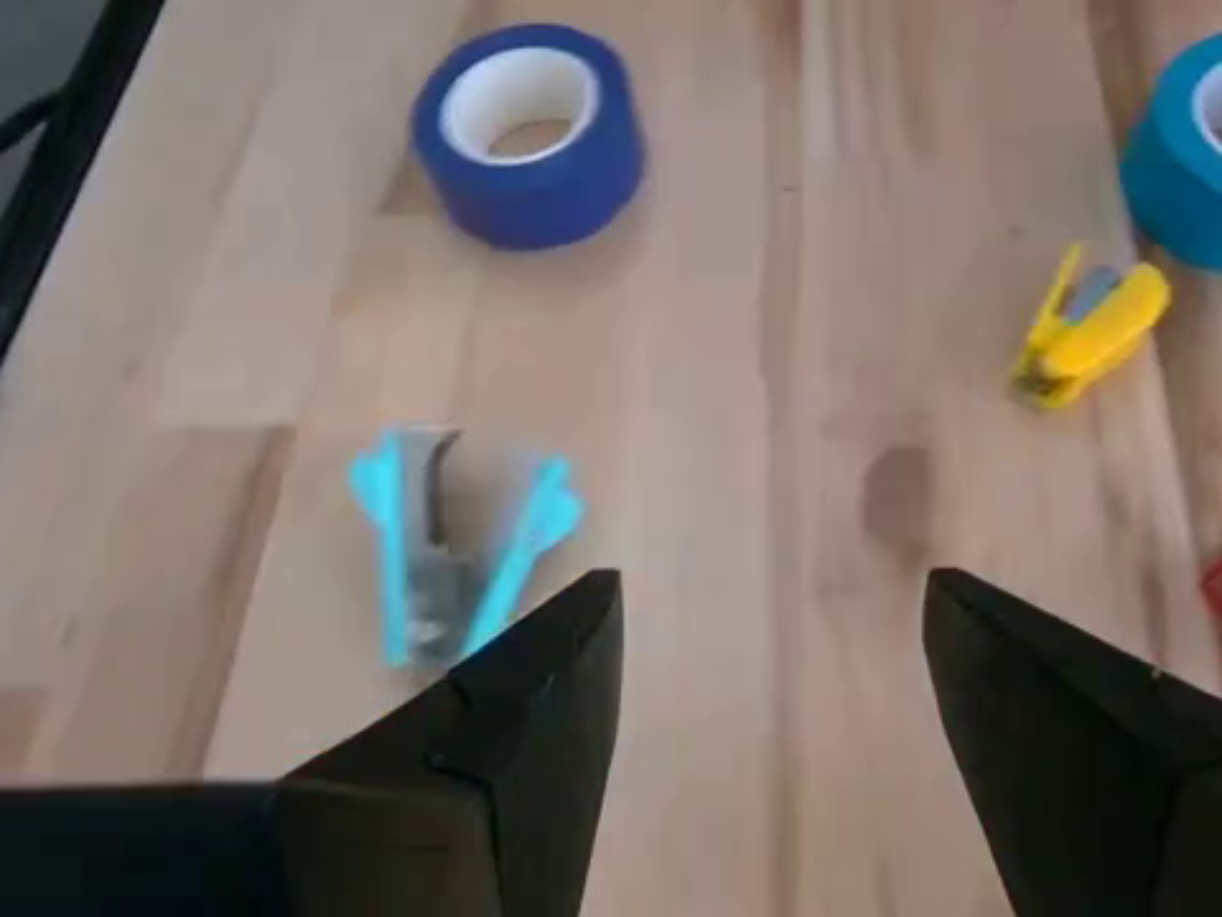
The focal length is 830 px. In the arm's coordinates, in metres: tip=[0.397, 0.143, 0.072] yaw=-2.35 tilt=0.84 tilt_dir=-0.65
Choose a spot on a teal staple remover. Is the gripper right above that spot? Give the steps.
Teal staple remover: pixel (434, 602)
Where the gripper would land: (808, 708)
Offset right in the image ~ -0.081 m
Offset up in the image ~ 0.021 m
Image right, in the arm's axes = (cos(yaw), sin(yaw)) = (cos(-2.35), sin(-2.35)) = (-0.703, -0.711)
Image up, in the arm's axes = (-sin(yaw), cos(yaw)) = (0.711, -0.703)
Move = offset right * image right + offset up * image up = -0.081 * (-0.703, -0.711) + 0.021 * (0.711, -0.703) = (0.072, 0.043) m
Goal = tip + move = (0.397, 0.143) + (0.072, 0.043) = (0.469, 0.186) m
Length of the move = sqrt(0.072**2 + 0.043**2) = 0.084 m
Lined up (within 0.02 m)? 0.084 >= 0.02, so no
